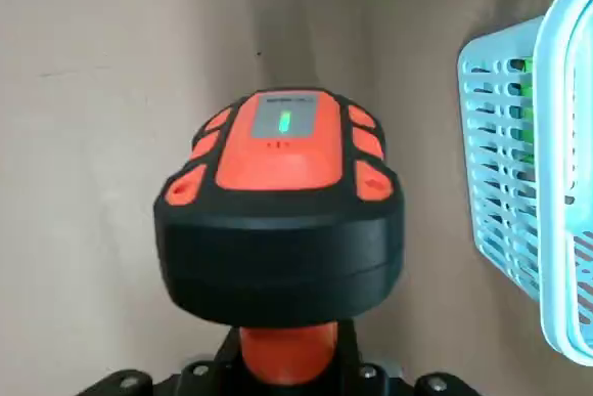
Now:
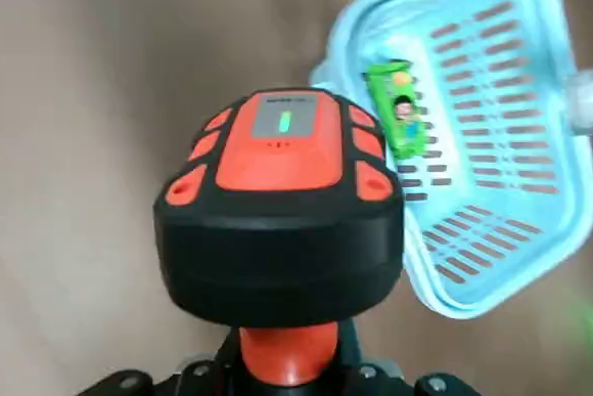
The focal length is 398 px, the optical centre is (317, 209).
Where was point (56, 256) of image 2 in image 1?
[152, 193]
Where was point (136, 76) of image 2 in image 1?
[276, 13]
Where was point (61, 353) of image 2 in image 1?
[136, 293]
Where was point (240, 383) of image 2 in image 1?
on the gripper
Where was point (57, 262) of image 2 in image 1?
[151, 199]
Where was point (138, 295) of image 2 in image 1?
hidden
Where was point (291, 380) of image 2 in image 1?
moved
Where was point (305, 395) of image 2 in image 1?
moved
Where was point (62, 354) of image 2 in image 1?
[137, 294]
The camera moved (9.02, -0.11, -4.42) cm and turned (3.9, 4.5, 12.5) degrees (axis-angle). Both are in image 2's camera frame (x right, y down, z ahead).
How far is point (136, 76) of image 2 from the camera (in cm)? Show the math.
In image 1: (276, 13)
Lens distortion: small
With the camera's turn undone = (276, 13) rotated by (-3.9, -4.5, -12.5) degrees = (208, 59)
Parallax in x = 208 - 136 = 72 px
Pixels from centre = 208 - 317 = -109 px
Depth = (focal length × move right - pixels from centre × move ahead) / parallax = (398 × 9.02 - (-109) × (-4.42)) / 72 = (3589.96 - 481.78) / 72 = 3108.18 / 72 = 43.2 cm
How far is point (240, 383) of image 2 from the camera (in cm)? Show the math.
In image 1: it moves with the camera, so can't triangulate
Depth by eye ≈ 12.2 cm
